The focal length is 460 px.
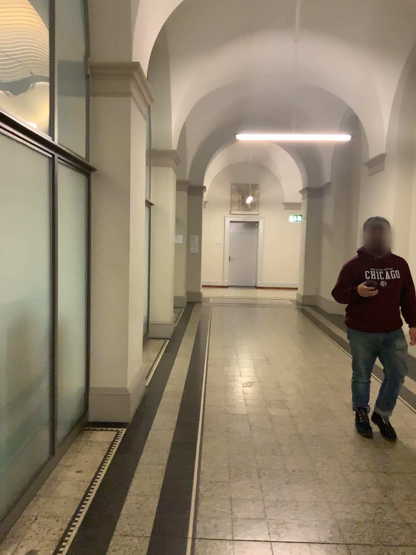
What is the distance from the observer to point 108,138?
12.8 ft

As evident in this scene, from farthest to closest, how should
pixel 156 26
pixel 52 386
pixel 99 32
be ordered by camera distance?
pixel 156 26 → pixel 99 32 → pixel 52 386

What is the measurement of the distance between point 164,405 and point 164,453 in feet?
3.23

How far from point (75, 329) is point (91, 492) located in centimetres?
148

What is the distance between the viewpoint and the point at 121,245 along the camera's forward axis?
397 centimetres

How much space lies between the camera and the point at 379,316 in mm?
3762

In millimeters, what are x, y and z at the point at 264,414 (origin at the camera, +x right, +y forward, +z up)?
(523, 4211, -1305)

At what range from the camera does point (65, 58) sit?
130 inches

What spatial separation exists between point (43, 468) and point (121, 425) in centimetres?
89

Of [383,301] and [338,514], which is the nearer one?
[338,514]

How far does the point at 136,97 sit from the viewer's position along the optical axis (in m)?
4.11

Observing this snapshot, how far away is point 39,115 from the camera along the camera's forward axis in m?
2.83

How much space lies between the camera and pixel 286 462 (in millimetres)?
3314

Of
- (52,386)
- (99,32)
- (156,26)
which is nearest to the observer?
(52,386)

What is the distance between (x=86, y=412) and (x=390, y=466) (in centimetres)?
250

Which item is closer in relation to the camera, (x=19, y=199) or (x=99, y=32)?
(x=19, y=199)

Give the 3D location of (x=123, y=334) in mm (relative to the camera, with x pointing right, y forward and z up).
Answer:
(-732, 4027, -546)

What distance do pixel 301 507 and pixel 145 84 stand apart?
12.4ft

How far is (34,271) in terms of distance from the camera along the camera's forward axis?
2773 mm

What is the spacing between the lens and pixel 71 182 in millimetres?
3604

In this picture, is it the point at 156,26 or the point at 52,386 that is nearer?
the point at 52,386

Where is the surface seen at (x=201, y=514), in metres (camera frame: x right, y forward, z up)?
(-0.03, 2.65, -1.40)

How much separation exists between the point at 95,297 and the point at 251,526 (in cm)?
223
